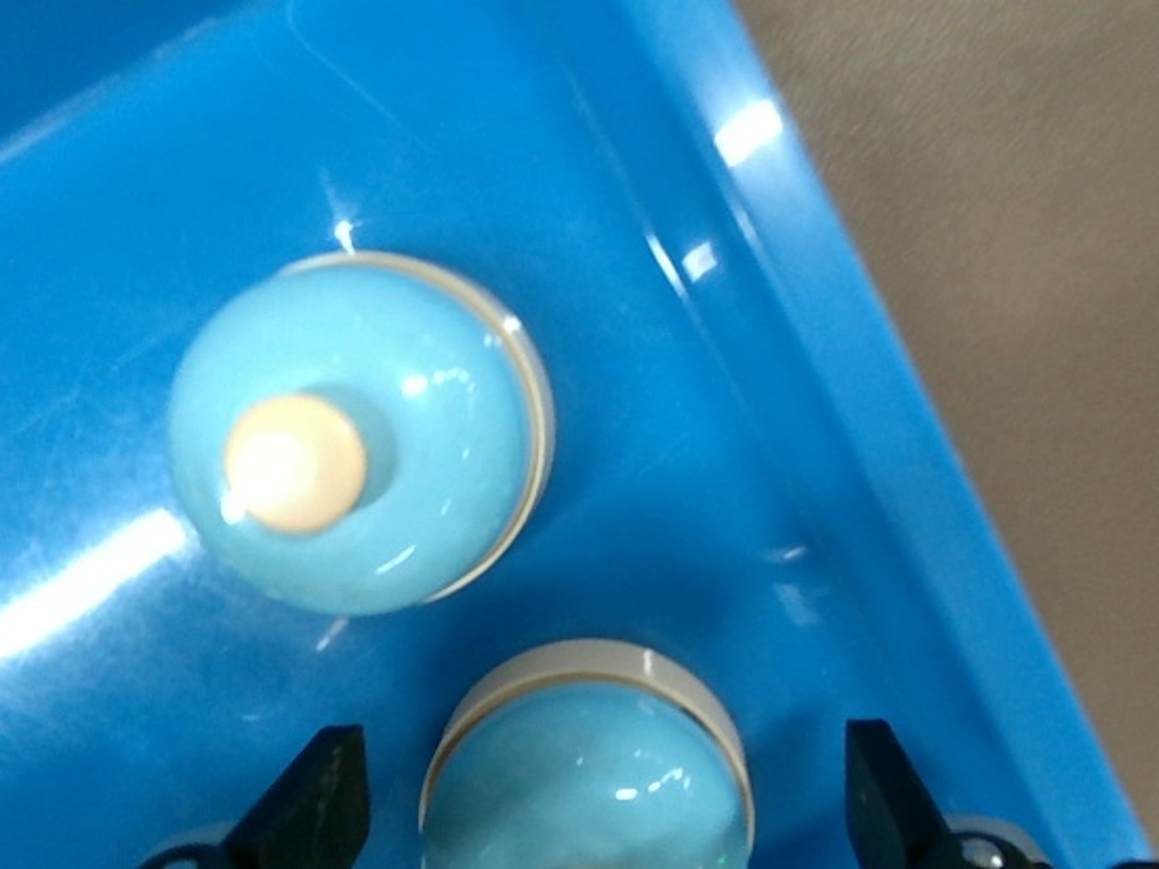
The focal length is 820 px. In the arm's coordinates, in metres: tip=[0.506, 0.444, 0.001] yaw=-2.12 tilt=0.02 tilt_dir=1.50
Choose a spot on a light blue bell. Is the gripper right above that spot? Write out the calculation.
Light blue bell: pixel (583, 817)
Going straight down, the gripper lands at: (605, 737)
Offset right in the picture: about -0.001 m
Offset up in the picture: about 0.004 m
Picture right, in the arm's axes = (cos(yaw), sin(yaw)) = (cos(-2.12), sin(-2.12)) = (-0.522, -0.853)
Picture up, in the arm's axes = (-sin(yaw), cos(yaw)) = (0.853, -0.522)
Move = offset right * picture right + offset up * picture up = -0.001 * (-0.522, -0.853) + 0.004 * (0.853, -0.522) = (0.004, -0.001) m
Target = tip + move = (0.506, 0.444) + (0.004, -0.001) = (0.510, 0.443) m
Length of the move = sqrt(0.004^2 + (-0.001)^2) = 0.004 m
Lined up (within 0.02 m)? 0.004 < 0.02, so yes
